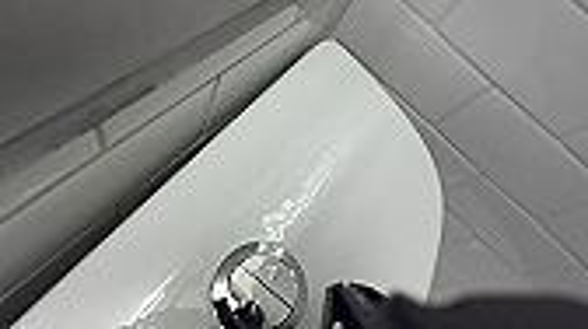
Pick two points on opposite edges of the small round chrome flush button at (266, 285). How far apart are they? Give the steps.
True span ~ 5.4 cm
Edge pixels: (215, 285), (306, 285)
Span in pixels = 306 - 215 = 91 px
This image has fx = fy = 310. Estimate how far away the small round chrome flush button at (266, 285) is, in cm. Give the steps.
Depth = focal length * true span / span in pixels = 310 * 5.4 / 91 = 18.4 cm
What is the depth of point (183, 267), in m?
0.177
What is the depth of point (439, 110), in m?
0.335
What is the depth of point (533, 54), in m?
0.257
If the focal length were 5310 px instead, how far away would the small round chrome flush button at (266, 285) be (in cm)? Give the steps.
Depth = focal length * true span / span in pixels = 5310 * 5.4 / 91 = 315.1 cm
